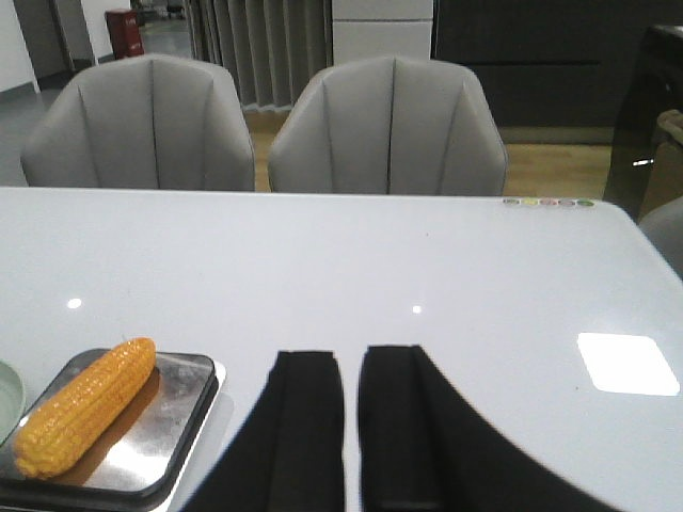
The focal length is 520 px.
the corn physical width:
4.3 cm
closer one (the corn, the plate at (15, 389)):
The corn
